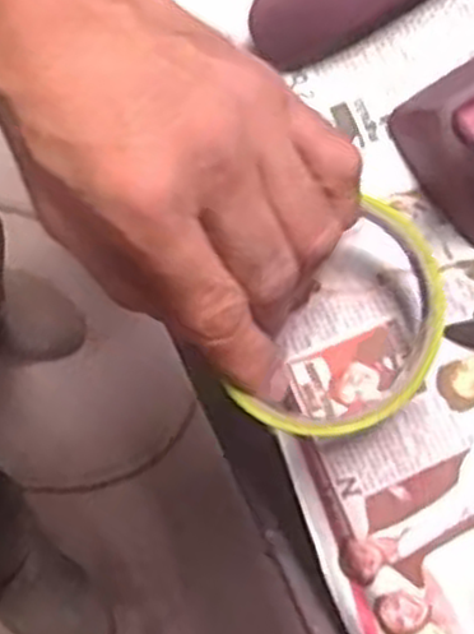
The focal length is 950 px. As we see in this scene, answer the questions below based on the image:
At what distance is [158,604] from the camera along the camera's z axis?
1239 mm

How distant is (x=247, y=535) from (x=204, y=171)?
99.3 cm

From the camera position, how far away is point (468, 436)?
36.4cm

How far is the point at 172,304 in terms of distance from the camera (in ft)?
0.998

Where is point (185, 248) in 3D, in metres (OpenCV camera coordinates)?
(-0.016, -0.021, 0.292)

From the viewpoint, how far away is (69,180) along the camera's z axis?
0.959 ft

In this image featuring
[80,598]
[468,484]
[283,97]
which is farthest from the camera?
[80,598]

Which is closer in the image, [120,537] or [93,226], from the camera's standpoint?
[93,226]

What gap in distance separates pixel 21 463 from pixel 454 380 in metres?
0.970

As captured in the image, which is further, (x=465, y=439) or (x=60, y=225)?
(x=465, y=439)

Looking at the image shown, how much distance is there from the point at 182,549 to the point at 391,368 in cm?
92.5

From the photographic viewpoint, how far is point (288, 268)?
0.310 m

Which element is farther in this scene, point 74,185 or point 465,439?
point 465,439

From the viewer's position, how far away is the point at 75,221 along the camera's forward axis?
308mm

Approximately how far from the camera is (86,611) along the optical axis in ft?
3.849

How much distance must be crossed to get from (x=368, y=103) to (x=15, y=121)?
15.3cm

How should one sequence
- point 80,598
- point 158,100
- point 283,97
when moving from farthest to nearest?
1. point 80,598
2. point 283,97
3. point 158,100

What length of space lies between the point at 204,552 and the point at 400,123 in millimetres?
944

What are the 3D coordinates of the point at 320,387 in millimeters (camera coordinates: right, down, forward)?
(32, 26, 366)

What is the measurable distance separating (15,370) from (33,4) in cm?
100.1

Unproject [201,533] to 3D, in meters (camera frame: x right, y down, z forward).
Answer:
(-0.045, 0.274, 1.237)

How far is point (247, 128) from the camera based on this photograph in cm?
29.1

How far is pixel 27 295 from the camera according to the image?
49.57 inches
